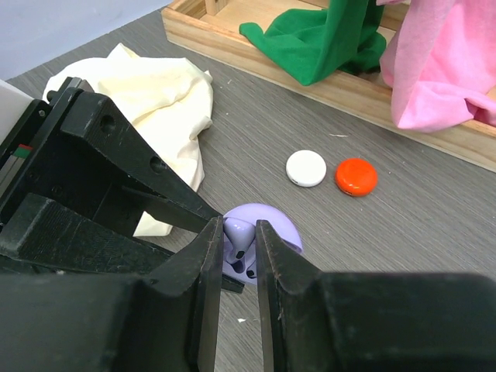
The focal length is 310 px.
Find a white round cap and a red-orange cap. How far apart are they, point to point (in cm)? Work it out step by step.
White round cap: at (305, 166), depth: about 37.1 cm
Red-orange cap: at (355, 173), depth: about 36.5 cm
Gap across the image: about 5.9 cm
Depth gap = 37.1 - 36.5 = 0.6 cm
Total distance = sqrt(gap across the image^2 + depth gap^2) = sqrt(5.9^2 + 0.6^2) = 5.9 cm
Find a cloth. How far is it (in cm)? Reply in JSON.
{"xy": [164, 96], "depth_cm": 38.2}
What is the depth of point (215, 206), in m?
0.36
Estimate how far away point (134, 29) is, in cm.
54.1
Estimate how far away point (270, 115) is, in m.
0.44
